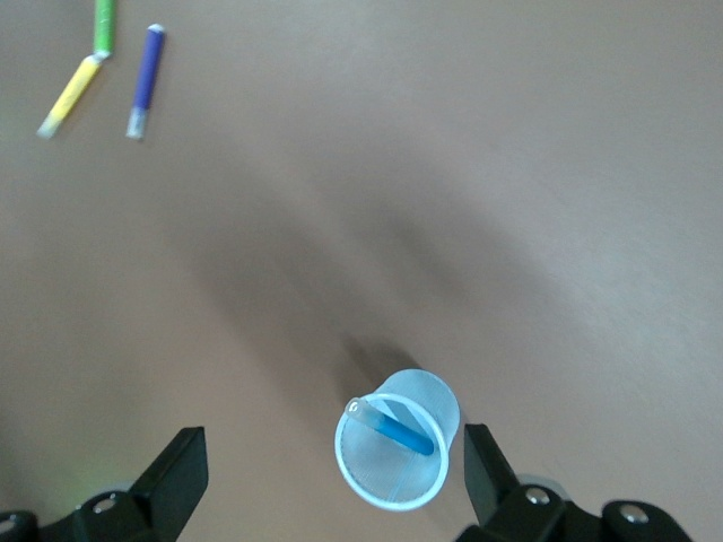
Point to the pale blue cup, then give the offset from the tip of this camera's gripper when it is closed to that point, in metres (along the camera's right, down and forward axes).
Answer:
(399, 454), offset (0.043, 0.106, 0.233)

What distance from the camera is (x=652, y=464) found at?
351 millimetres

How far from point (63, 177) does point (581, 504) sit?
0.712 meters

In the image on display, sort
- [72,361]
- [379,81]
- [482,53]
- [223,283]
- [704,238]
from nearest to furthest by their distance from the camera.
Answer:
[704,238]
[482,53]
[379,81]
[223,283]
[72,361]

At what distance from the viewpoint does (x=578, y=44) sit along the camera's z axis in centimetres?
36.0

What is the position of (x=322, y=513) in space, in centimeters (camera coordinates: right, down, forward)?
(-4.4, 25.5, 46.1)

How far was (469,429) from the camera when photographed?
0.138 m

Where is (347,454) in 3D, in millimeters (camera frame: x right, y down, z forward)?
(-14, 147, 352)

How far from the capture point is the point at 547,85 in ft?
1.214

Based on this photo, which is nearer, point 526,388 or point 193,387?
point 526,388

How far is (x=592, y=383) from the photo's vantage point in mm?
365

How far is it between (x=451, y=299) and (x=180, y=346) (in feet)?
1.082

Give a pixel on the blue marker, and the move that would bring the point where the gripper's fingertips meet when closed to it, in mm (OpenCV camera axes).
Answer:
(392,427), offset (34, 67, 193)

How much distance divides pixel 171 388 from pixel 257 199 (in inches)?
10.12

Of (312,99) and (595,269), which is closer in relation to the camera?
(595,269)

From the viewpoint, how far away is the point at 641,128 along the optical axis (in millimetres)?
346

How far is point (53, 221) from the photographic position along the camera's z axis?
59.7cm

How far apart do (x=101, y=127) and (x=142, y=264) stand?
191 millimetres

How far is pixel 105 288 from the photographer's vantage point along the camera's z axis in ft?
1.854
